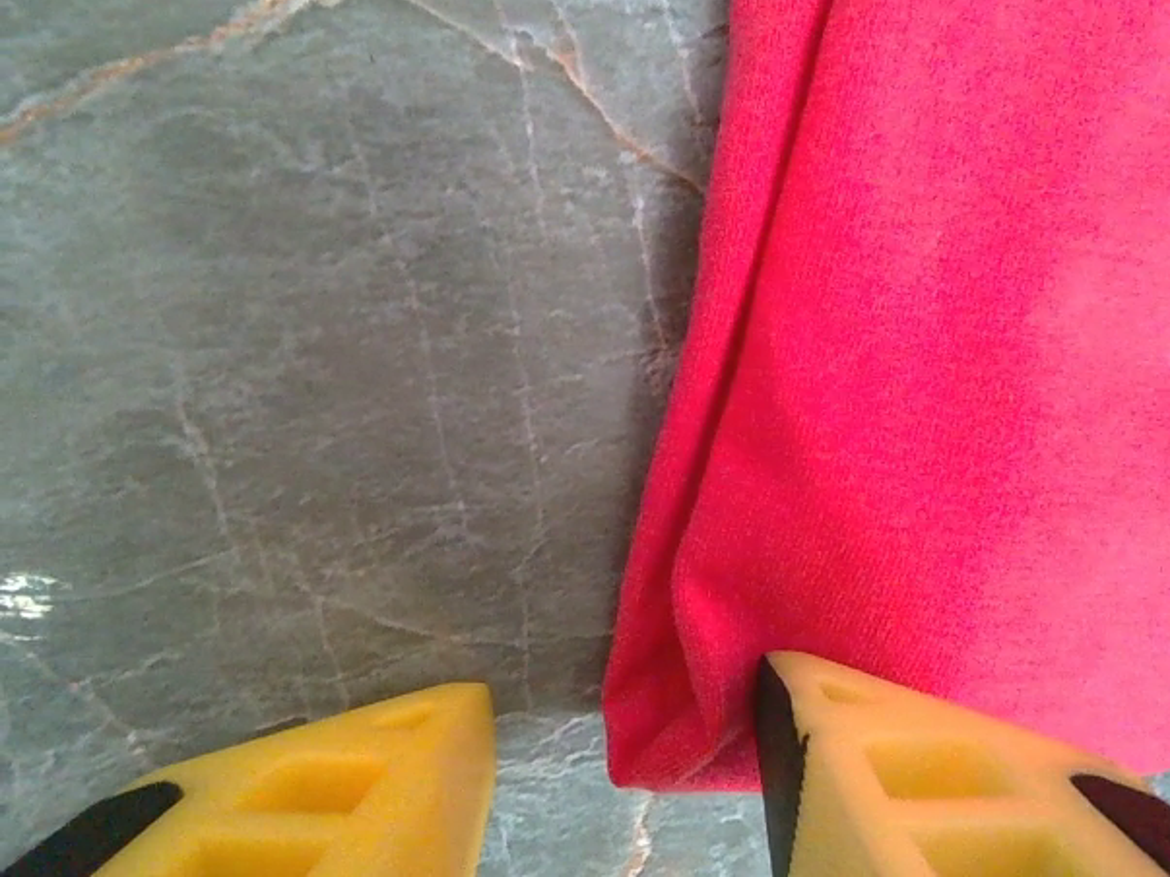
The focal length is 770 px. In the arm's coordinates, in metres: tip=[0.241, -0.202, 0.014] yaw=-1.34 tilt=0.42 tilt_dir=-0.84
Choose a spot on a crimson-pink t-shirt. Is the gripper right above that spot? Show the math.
Crimson-pink t-shirt: at (680, 724)
Going straight down, the gripper lands at: (618, 691)
Gap right in the picture ~ 0.007 m
Gap up in the picture ~ -0.003 m
Picture right, in the arm's axes = (cos(yaw), sin(yaw)) = (cos(-1.34), sin(-1.34)) = (0.229, -0.973)
Picture up, in the arm's axes = (-sin(yaw), cos(yaw)) = (0.973, 0.229)
Move = gap right * picture right + gap up * picture up = 0.007 * (0.229, -0.973) + (-0.003) * (0.973, 0.229) = (-0.001, -0.007) m
Goal = tip + move = (0.241, -0.202) + (-0.001, -0.007) = (0.240, -0.209) m
Distance to move = sqrt((-0.001)**2 + (-0.007)**2) = 0.007 m
Lined up (within 0.02 m)? 0.007 < 0.02, so yes
